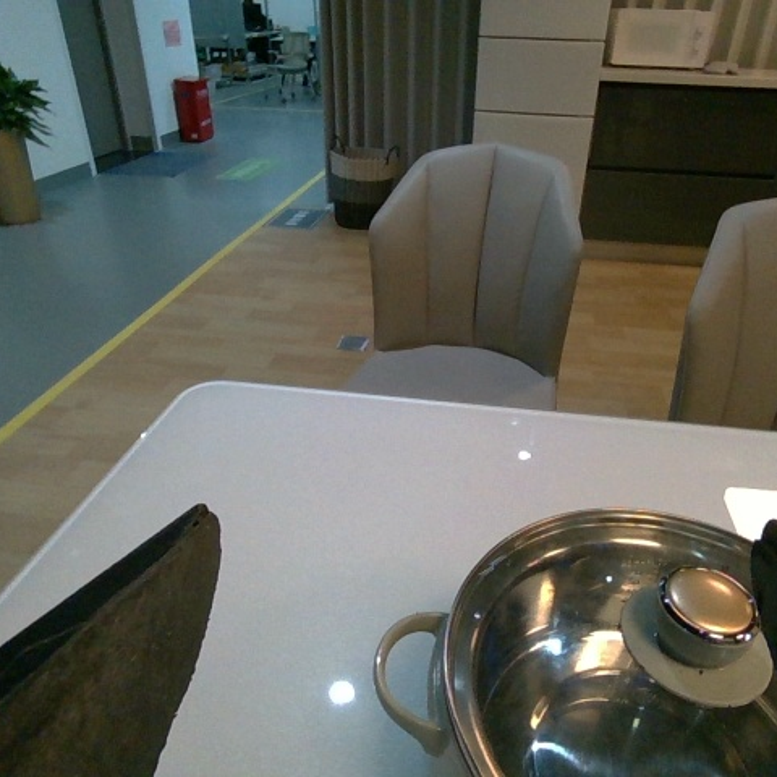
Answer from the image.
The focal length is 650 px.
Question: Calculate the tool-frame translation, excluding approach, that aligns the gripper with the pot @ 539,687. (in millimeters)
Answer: Right 66 mm / down 298 mm.

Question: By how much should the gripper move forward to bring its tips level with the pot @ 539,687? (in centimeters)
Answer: 18.7 cm.

